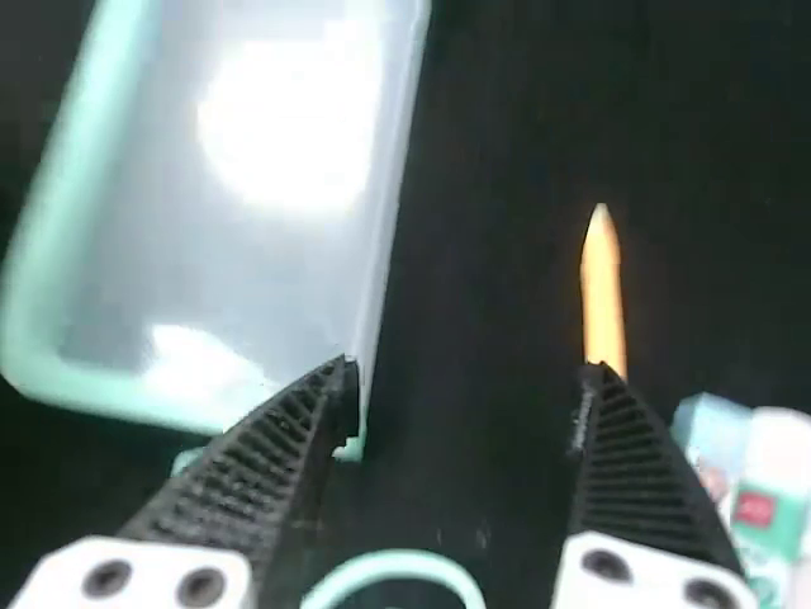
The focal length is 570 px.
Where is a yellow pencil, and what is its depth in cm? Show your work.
Position in the image: (602, 298)
Edge pixels: (580, 292), (620, 290)
Span in the image = sqrt((620 - 580)^2 + (292 - 290)^2) = 40 px
Real span ≈ 1.2 cm
Depth = focal length * real span / span in the image = 570 * 1.2 / 40 = 17.1 cm
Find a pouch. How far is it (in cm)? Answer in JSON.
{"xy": [242, 192], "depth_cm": 20.5}
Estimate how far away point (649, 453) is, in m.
0.097
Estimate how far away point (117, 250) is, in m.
0.201
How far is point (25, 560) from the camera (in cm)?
17.3
